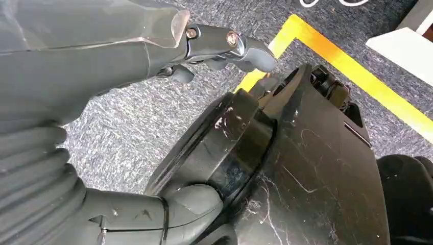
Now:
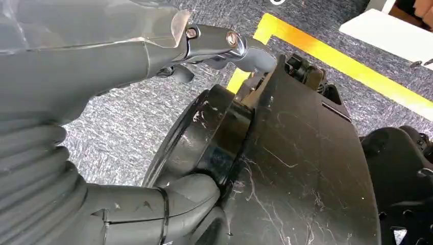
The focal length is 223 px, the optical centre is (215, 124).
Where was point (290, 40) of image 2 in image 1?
[313, 45]
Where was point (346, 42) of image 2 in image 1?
[371, 57]
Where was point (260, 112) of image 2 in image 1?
[283, 126]
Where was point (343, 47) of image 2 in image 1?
[366, 62]
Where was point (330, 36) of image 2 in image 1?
[354, 48]
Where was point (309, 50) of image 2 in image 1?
[331, 59]
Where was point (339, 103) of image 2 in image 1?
[361, 126]
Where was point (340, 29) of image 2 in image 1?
[367, 43]
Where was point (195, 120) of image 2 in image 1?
[217, 127]
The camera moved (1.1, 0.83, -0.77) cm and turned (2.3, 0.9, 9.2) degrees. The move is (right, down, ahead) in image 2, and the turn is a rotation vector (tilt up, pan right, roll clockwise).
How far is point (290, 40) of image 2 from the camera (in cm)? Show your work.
Same point in image 1: (313, 45)
Lens distortion: small
Without the rotation = (313, 45) rotated by (-2.3, -0.9, -9.2) degrees = (295, 41)
Shift in x = 295 − 290 = 5 px, too small to triangulate
Estimated depth ≈ 59.8 cm
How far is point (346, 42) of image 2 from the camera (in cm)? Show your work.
Same point in image 1: (371, 57)
Lens distortion: small
Without the rotation = (371, 57) rotated by (-2.3, -0.9, -9.2) degrees = (352, 44)
Shift in x = 352 − 346 = 6 px, too small to triangulate
Estimated depth ≈ 58.2 cm
